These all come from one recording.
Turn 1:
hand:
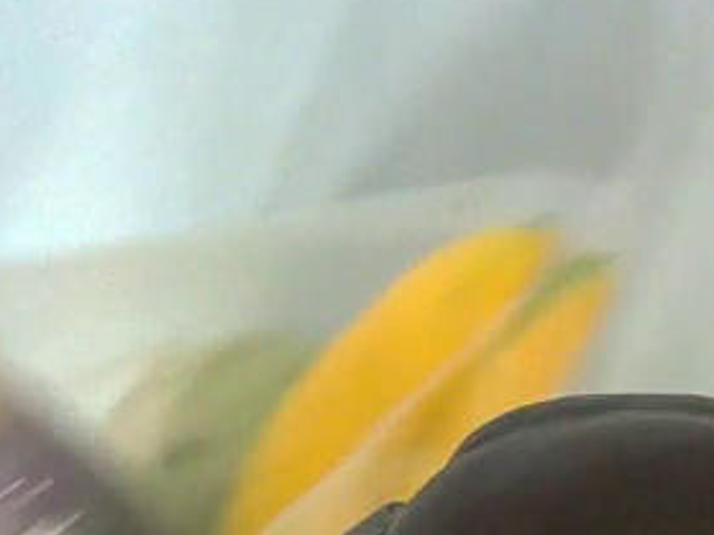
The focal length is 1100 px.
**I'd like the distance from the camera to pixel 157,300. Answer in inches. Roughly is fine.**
19 in

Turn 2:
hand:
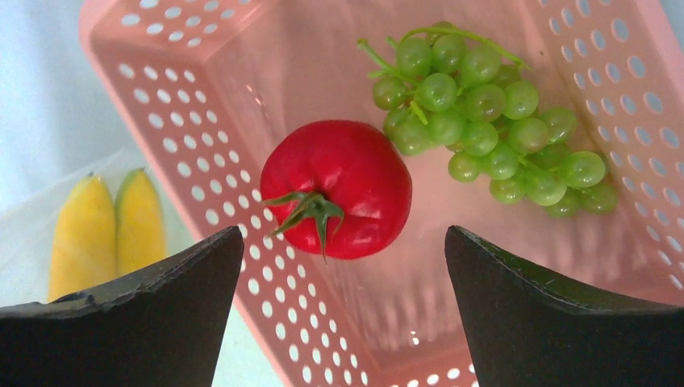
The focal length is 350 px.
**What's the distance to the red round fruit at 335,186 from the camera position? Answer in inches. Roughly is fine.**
7 in

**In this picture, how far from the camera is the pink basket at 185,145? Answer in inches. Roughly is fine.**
8 in

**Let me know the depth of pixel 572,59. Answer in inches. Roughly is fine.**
7 in

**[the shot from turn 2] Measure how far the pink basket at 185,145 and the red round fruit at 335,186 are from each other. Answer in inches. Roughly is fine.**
4 in

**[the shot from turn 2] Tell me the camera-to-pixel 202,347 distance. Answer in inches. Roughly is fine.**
4 in

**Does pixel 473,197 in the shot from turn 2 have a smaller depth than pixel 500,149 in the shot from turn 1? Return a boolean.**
True

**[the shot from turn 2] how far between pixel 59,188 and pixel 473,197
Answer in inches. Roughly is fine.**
14 in

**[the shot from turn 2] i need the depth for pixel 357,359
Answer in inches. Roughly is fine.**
10 in

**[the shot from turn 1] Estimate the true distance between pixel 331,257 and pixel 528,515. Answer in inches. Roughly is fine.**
14 in

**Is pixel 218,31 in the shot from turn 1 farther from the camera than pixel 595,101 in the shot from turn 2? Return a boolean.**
True

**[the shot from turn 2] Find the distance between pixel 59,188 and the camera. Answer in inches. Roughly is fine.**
12 in

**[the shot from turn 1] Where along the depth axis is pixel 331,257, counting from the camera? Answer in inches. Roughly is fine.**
18 in

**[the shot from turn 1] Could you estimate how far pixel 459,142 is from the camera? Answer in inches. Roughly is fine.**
17 in

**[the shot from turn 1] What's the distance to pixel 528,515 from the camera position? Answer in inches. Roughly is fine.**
4 in

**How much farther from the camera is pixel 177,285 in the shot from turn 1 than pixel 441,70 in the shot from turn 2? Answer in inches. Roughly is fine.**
12 in

